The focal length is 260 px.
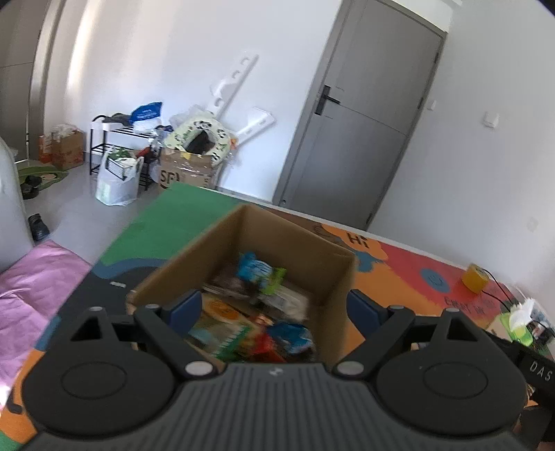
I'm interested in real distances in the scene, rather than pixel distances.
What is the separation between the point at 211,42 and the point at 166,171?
991 millimetres

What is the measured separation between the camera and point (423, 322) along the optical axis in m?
0.085

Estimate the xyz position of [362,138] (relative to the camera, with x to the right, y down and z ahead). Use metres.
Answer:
(0.655, -0.698, 1.767)

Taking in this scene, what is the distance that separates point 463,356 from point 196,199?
50.1cm

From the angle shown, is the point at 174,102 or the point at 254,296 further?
the point at 174,102

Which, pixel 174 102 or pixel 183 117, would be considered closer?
pixel 183 117

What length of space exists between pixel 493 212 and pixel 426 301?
83.0cm

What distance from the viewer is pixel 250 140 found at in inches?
70.93

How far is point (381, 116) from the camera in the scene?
1.669 metres

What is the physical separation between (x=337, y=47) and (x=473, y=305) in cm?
174.9

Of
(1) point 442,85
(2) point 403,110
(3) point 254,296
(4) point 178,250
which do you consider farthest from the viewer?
(2) point 403,110

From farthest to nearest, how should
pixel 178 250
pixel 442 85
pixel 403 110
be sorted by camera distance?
pixel 403 110 → pixel 442 85 → pixel 178 250

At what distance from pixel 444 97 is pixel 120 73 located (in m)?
2.427

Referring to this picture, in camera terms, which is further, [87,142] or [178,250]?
[87,142]

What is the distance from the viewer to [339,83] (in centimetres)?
156.8

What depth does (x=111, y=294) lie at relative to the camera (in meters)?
0.251

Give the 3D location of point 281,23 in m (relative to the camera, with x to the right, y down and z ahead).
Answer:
(0.041, -1.430, 1.352)

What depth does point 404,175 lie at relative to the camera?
5.644 ft

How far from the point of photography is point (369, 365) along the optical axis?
61 millimetres

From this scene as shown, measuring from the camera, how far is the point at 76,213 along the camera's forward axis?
1342mm

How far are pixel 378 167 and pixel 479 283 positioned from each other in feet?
5.008

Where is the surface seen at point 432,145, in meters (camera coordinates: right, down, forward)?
(1.049, -0.575, 1.427)

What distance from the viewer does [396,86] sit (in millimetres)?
1539
